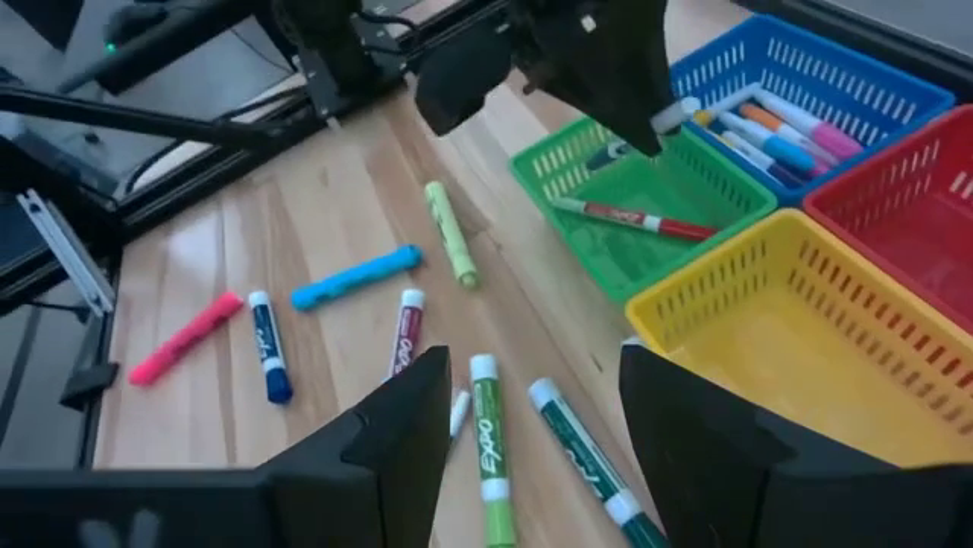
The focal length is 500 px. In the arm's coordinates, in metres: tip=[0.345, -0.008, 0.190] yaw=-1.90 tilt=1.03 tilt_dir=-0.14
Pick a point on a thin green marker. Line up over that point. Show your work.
Thin green marker: pixel (593, 469)
Going straight down, the gripper lands at: (621, 521)
Error right in the picture ~ -0.010 m
Error up in the picture ~ 0.026 m
Picture right, in the arm's axes = (cos(yaw), sin(yaw)) = (cos(-1.90), sin(-1.90)) = (-0.323, -0.946)
Picture up, in the arm's axes = (-sin(yaw), cos(yaw)) = (0.946, -0.323)
Move = error right * picture right + error up * picture up = -0.010 * (-0.323, -0.946) + 0.026 * (0.946, -0.323) = (0.028, 0.001) m
Goal = tip + move = (0.345, -0.008) + (0.028, 0.001) = (0.373, -0.007) m
Length of the move = sqrt(0.028**2 + 0.001**2) = 0.028 m
Lined up before the move (within 0.02 m)? 0.028 >= 0.02, so no
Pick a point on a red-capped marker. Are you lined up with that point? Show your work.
Red-capped marker: pixel (630, 218)
Going straight down, the gripper lands at: (621, 521)
Error right in the picture ~ 0.038 m
Error up in the picture ~ 0.200 m
Picture right, in the arm's axes = (cos(yaw), sin(yaw)) = (cos(-1.90), sin(-1.90)) = (-0.323, -0.946)
Picture up, in the arm's axes = (-sin(yaw), cos(yaw)) = (0.946, -0.323)
Move = error right * picture right + error up * picture up = 0.038 * (-0.323, -0.946) + 0.200 * (0.946, -0.323) = (0.177, -0.101) m
Goal = tip + move = (0.345, -0.008) + (0.177, -0.101) = (0.522, -0.109) m
Length of the move = sqrt(0.177**2 + (-0.101)**2) = 0.204 m
Lined up (within 0.02 m)? 0.204 >= 0.02, so no
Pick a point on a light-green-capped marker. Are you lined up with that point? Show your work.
Light-green-capped marker: pixel (437, 200)
Going straight down, the gripper lands at: (621, 521)
Error right in the picture ~ -0.117 m
Error up in the picture ~ 0.263 m
Picture right, in the arm's axes = (cos(yaw), sin(yaw)) = (cos(-1.90), sin(-1.90)) = (-0.323, -0.946)
Picture up, in the arm's axes = (-sin(yaw), cos(yaw)) = (0.946, -0.323)
Move = error right * picture right + error up * picture up = -0.117 * (-0.323, -0.946) + 0.263 * (0.946, -0.323) = (0.287, 0.026) m
Goal = tip + move = (0.345, -0.008) + (0.287, 0.026) = (0.632, 0.018) m
Length of the move = sqrt(0.287**2 + 0.026**2) = 0.288 m
Lined up (within 0.02 m)? 0.288 >= 0.02, so no
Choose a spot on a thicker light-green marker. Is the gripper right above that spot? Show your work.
Thicker light-green marker: pixel (494, 484)
Going straight down, the gripper lands at: (621, 521)
Error right in the picture ~ -0.068 m
Error up in the picture ~ 0.023 m
Picture right, in the arm's axes = (cos(yaw), sin(yaw)) = (cos(-1.90), sin(-1.90)) = (-0.323, -0.946)
Picture up, in the arm's axes = (-sin(yaw), cos(yaw)) = (0.946, -0.323)
Move = error right * picture right + error up * picture up = -0.068 * (-0.323, -0.946) + 0.023 * (0.946, -0.323) = (0.044, 0.057) m
Goal = tip + move = (0.345, -0.008) + (0.044, 0.057) = (0.389, 0.049) m
Length of the move = sqrt(0.044**2 + 0.057**2) = 0.072 m
Lined up (within 0.02 m)? 0.072 >= 0.02, so no
